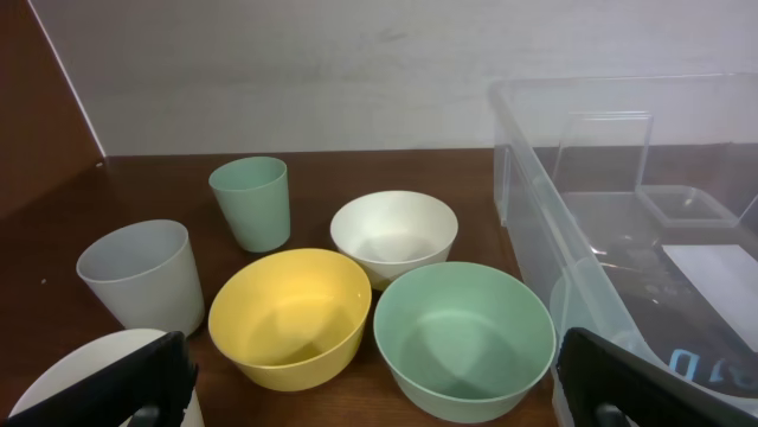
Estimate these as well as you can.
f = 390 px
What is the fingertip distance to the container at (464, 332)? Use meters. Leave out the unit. 0.229
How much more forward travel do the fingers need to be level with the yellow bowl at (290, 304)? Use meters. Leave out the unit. 0.179
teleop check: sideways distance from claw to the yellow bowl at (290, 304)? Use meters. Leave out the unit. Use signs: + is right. -0.073
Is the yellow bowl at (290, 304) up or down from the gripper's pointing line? down
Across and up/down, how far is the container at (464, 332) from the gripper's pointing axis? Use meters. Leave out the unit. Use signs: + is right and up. [0.067, -0.147]
